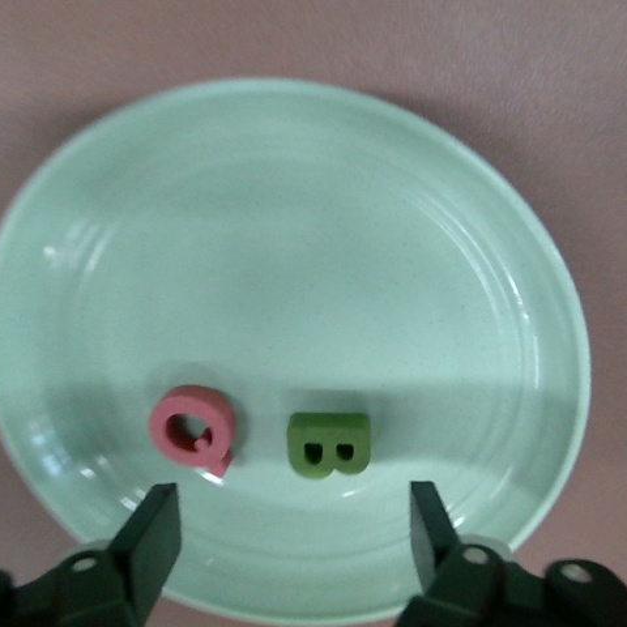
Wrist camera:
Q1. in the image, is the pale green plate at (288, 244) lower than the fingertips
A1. Nope.

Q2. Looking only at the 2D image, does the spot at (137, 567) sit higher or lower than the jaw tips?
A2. The spot at (137, 567) is lower in the 2D image.

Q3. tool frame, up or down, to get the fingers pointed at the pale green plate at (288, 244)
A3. You'd move up.

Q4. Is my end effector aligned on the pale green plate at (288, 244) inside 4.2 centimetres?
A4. nope

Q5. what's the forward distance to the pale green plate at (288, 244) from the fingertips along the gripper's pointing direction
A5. 0.013 metres or so.

